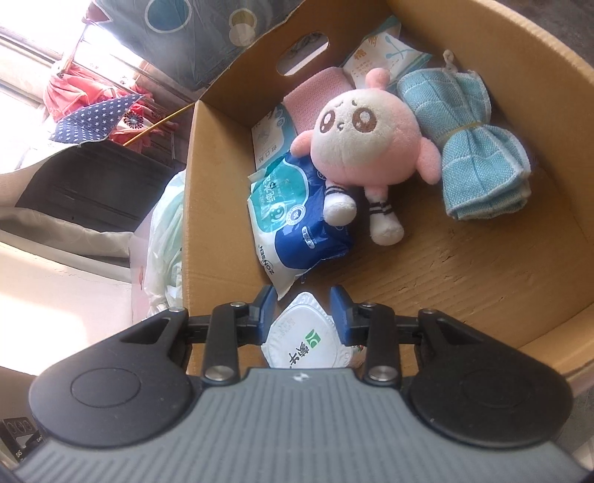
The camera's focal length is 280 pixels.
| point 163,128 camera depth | 142cm |
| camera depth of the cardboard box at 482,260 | 17cm |
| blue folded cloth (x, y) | 471,148 |
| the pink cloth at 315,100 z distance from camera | 29cm |
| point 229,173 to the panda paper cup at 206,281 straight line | can't see any panda paper cup |
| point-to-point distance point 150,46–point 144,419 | 144cm |
